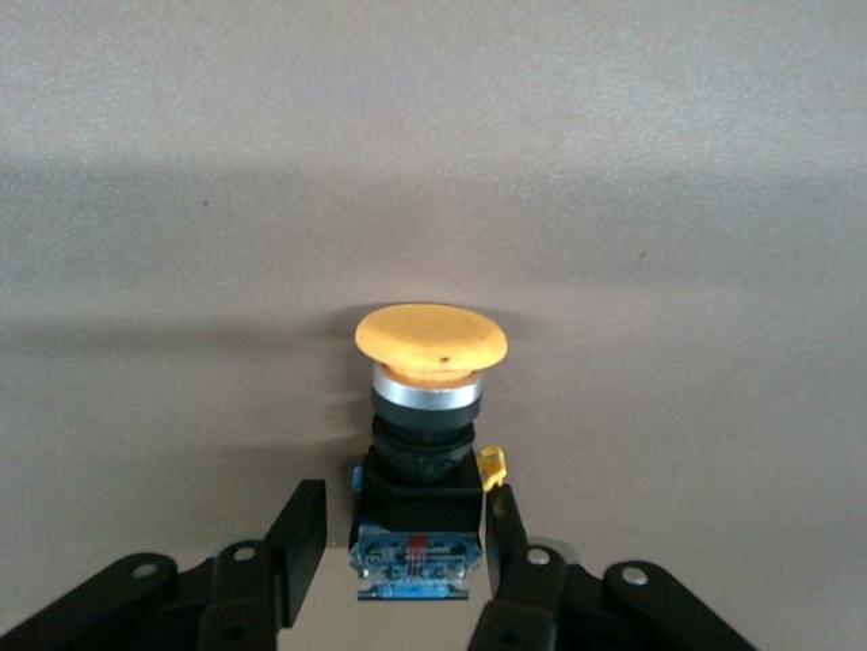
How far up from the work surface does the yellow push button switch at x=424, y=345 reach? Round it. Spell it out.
Four centimetres.
